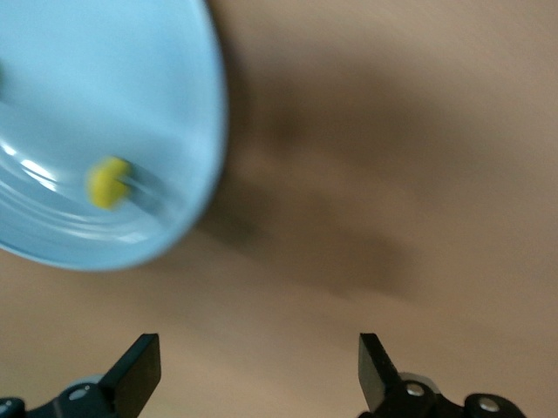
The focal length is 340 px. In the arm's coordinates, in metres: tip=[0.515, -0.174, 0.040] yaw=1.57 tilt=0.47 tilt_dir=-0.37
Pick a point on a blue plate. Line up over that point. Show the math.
Blue plate: at (105, 96)
Where the gripper would land: (277, 278)
Offset right in the image ≈ -0.082 m
Offset up in the image ≈ 0.106 m
Image right, in the arm's axes = (cos(yaw), sin(yaw)) = (cos(1.57), sin(1.57)) = (0.001, 1.000)
Image up, in the arm's axes = (-sin(yaw), cos(yaw)) = (-1.000, 0.001)
Move = offset right × image right + offset up × image up = -0.082 × (0.001, 1.000) + 0.106 × (-1.000, 0.001) = (-0.106, -0.082) m
Target = tip + move = (0.515, -0.174) + (-0.106, -0.082) = (0.409, -0.256) m
Distance to move = √((-0.106)² + (-0.082)²) = 0.134 m
Lined up before moving (within 0.02 m)? 0.134 ≥ 0.02, so no
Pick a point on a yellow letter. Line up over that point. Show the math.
Yellow letter: at (108, 182)
Where the gripper would land: (277, 278)
Offset right in the image ≈ -0.081 m
Offset up in the image ≈ 0.067 m
Image right, in the arm's axes = (cos(yaw), sin(yaw)) = (cos(1.57), sin(1.57)) = (0.001, 1.000)
Image up, in the arm's axes = (-sin(yaw), cos(yaw)) = (-1.000, 0.001)
Move = offset right × image right + offset up × image up = -0.081 × (0.001, 1.000) + 0.067 × (-1.000, 0.001) = (-0.067, -0.081) m
Target = tip + move = (0.515, -0.174) + (-0.067, -0.081) = (0.448, -0.255) m
Distance to move = √((-0.067)² + (-0.081)²) = 0.105 m
Lined up before moving (within 0.02 m)? 0.105 ≥ 0.02, so no
